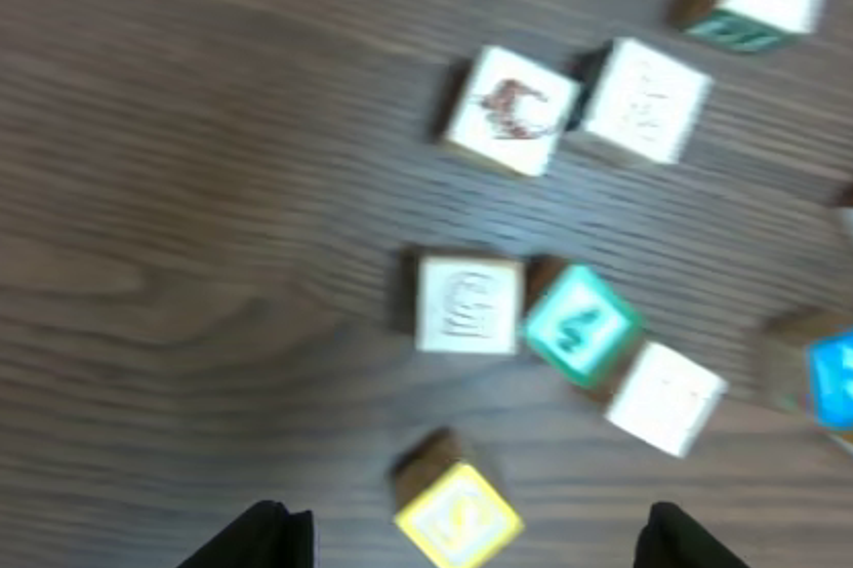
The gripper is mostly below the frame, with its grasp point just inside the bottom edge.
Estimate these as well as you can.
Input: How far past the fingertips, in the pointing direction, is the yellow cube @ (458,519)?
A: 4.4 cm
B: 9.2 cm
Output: B
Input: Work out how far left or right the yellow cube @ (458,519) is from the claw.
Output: right 0.3 cm
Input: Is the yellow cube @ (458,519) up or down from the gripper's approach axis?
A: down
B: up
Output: A
